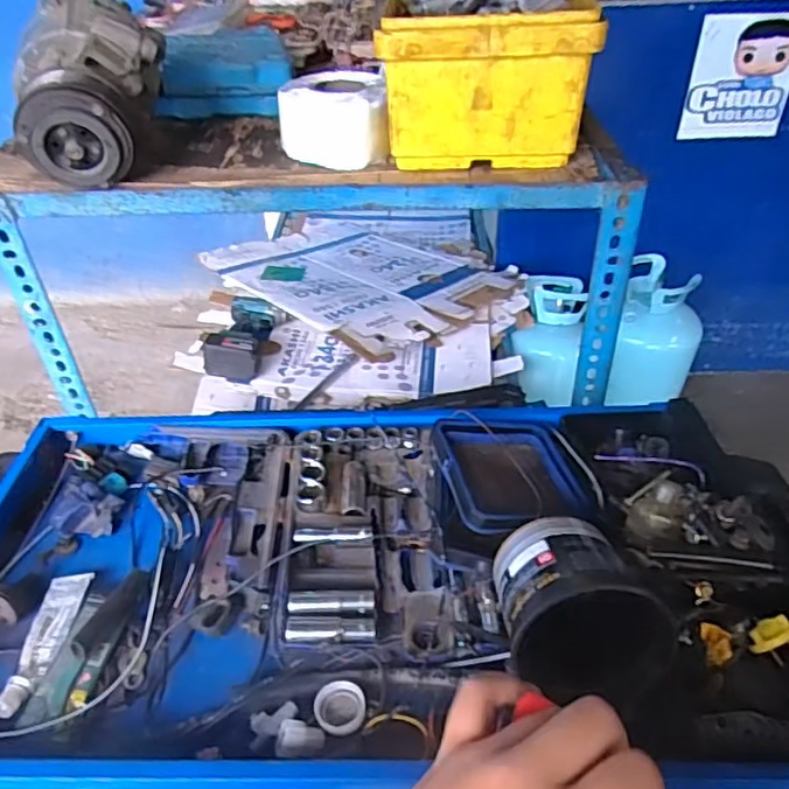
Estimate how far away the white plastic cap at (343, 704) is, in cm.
45.0
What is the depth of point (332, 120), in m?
0.642
